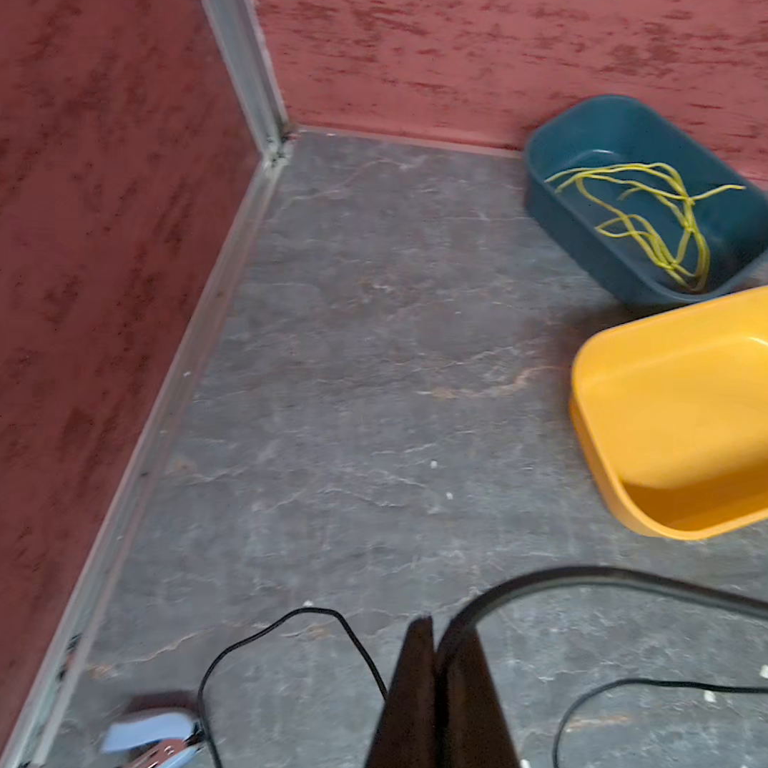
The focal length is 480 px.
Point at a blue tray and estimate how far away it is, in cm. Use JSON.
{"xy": [608, 129], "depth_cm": 54.7}
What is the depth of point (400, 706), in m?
0.071
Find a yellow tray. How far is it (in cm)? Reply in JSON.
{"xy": [741, 412], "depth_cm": 44.1}
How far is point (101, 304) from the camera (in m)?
0.416
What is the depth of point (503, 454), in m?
0.431
